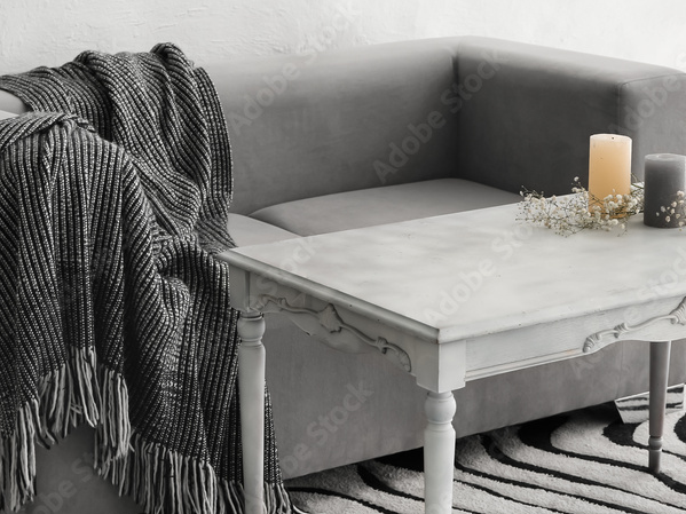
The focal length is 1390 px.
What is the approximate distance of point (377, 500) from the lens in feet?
8.06

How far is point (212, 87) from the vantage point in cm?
272

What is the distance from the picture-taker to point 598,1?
3701 mm

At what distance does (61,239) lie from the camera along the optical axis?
2089 mm

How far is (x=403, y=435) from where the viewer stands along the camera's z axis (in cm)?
250

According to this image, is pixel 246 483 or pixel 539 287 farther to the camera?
pixel 246 483

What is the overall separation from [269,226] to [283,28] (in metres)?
0.67

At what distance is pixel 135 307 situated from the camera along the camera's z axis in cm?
216

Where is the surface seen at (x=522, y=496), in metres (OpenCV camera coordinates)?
(0.32, 0.43, 2.47)

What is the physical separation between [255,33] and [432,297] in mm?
1535

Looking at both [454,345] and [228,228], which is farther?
[228,228]

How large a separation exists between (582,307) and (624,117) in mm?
994

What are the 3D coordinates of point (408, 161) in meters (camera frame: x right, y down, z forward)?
(0.15, -0.21, 3.13)

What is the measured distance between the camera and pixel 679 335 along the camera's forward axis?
1891 millimetres

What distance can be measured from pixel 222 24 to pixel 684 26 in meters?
1.42

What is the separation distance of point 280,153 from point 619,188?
98 centimetres

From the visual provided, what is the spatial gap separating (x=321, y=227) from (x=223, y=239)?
25 cm

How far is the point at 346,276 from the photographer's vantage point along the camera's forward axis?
190 cm

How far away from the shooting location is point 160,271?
7.36 feet

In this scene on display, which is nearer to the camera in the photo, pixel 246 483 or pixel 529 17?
pixel 246 483

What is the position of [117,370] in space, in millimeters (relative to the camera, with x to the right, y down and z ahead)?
(-349, 175, 2155)

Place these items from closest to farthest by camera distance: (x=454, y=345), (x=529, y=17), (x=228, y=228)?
(x=454, y=345)
(x=228, y=228)
(x=529, y=17)

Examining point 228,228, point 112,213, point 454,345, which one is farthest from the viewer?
point 228,228
